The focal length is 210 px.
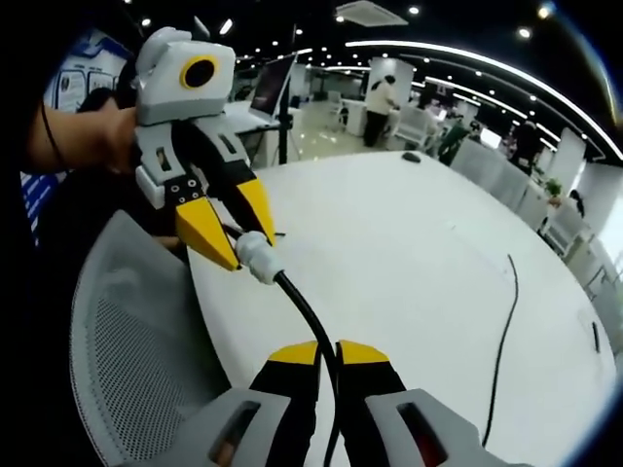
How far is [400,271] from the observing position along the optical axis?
35.8 centimetres

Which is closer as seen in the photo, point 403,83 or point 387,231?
point 387,231

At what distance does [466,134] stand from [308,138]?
2.821 m

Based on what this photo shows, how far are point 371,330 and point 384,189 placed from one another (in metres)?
0.451

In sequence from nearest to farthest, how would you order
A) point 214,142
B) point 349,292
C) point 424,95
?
1. point 214,142
2. point 349,292
3. point 424,95

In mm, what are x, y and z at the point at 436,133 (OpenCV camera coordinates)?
(1956, -1826, 2722)

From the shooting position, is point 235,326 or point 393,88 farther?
point 393,88

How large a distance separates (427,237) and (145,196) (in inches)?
19.93

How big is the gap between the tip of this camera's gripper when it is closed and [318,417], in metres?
0.153

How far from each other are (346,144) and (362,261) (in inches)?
148.39

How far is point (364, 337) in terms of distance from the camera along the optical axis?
263mm

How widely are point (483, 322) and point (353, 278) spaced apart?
274 mm

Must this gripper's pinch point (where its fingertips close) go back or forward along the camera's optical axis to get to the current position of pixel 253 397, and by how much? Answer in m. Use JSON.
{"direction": "back", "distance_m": 0.077}

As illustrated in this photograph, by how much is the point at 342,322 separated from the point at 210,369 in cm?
20.0

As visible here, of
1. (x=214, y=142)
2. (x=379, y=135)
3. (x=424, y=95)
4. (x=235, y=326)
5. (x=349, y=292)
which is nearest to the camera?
(x=214, y=142)

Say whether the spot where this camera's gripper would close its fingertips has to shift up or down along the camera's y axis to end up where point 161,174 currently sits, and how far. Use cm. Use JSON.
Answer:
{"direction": "up", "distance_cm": 10.3}

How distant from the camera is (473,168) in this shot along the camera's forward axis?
0.861 meters

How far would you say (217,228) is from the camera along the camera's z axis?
0.109 metres

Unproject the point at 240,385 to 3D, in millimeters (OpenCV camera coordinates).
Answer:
(-98, 177, 194)

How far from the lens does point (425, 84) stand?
100.96 inches

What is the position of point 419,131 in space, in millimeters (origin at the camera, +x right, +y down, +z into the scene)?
(1502, -1681, 2558)

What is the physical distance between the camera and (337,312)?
0.289 m

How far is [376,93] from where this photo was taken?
9.281 ft

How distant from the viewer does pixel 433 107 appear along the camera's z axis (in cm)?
275.5

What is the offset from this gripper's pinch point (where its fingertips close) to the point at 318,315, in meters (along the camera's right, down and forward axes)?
(-0.006, 0.044, 0.158)

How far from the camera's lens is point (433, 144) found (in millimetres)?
2670

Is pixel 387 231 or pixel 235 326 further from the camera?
pixel 387 231
